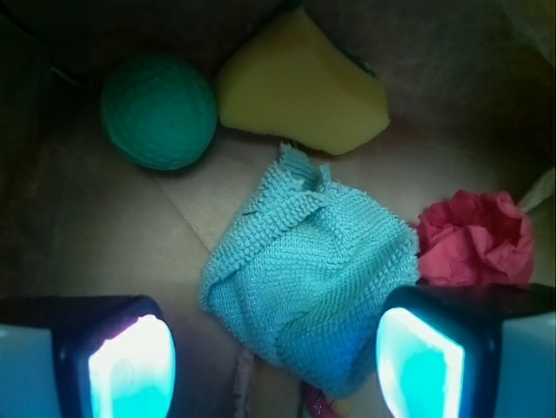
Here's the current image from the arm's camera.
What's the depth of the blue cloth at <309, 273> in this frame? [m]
Roughly 0.099 meters.
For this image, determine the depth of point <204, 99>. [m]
Depth: 0.101 meters.
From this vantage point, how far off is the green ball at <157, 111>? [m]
It's roughly 0.094 meters from the lens.
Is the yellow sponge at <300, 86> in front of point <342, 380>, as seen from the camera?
no
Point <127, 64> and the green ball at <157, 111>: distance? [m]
About 0.020 meters, straight-line.
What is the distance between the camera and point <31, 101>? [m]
Maybe 0.094 meters.
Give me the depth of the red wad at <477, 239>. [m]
0.085 meters.
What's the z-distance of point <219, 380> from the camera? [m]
It's 0.110 meters away.
